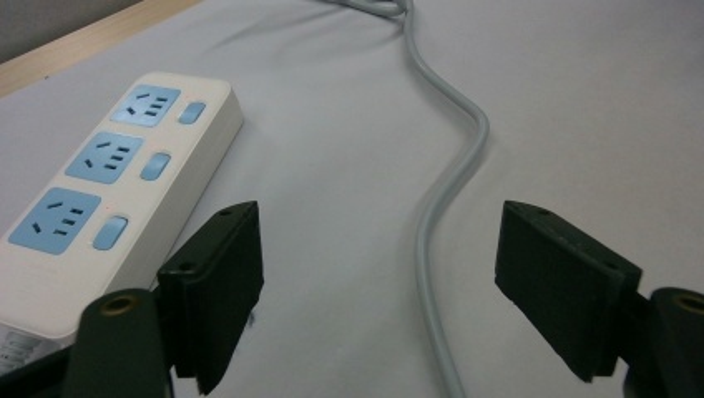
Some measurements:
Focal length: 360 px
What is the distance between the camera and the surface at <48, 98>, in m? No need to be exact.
0.28 meters.
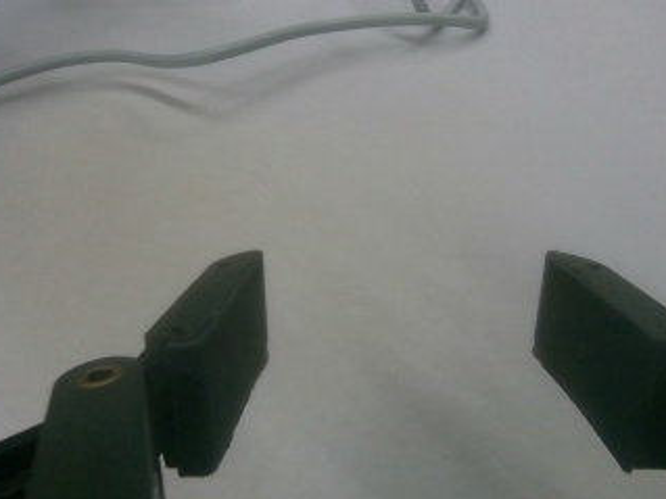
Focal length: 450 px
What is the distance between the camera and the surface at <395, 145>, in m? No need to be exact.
0.23 meters.
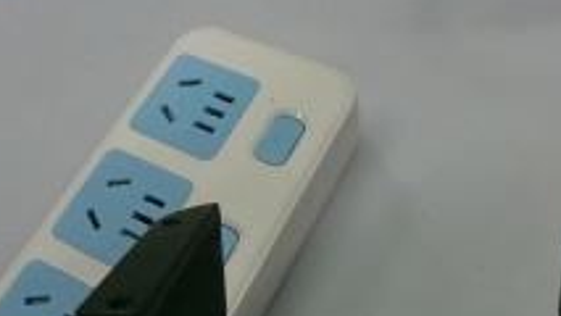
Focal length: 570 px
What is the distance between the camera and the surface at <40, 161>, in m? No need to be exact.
0.24 meters.
